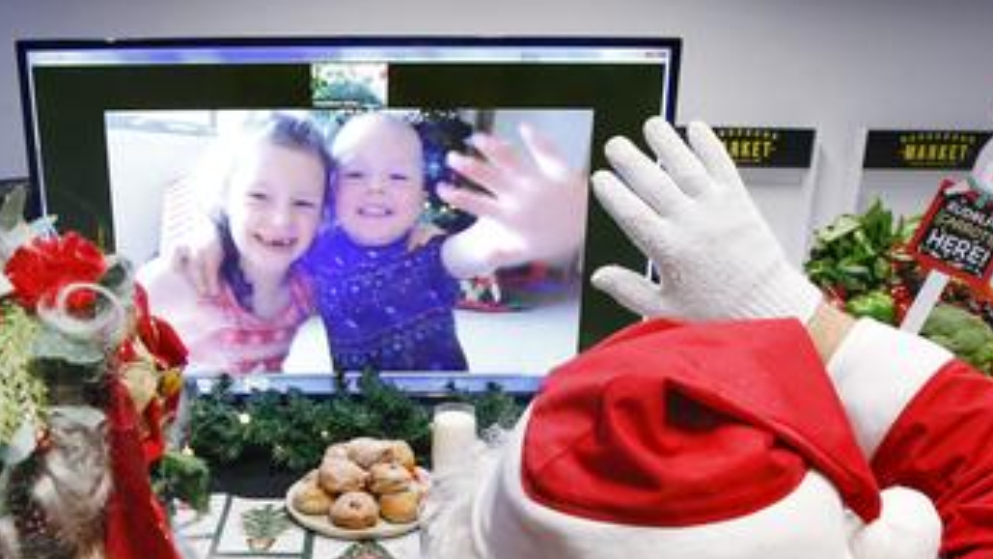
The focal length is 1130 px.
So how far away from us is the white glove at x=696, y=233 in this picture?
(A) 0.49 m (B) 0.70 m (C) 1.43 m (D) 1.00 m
(D) 1.00 m
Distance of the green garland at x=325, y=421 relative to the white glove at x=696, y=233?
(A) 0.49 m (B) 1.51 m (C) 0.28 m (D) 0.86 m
(D) 0.86 m
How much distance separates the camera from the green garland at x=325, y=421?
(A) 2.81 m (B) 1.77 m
(B) 1.77 m
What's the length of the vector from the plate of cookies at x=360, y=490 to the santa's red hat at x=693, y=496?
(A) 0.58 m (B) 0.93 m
(B) 0.93 m
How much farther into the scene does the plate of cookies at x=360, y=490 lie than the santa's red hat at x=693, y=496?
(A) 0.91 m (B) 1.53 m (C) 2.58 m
(A) 0.91 m
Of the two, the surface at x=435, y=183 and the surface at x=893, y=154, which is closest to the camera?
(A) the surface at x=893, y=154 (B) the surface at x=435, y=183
(B) the surface at x=435, y=183
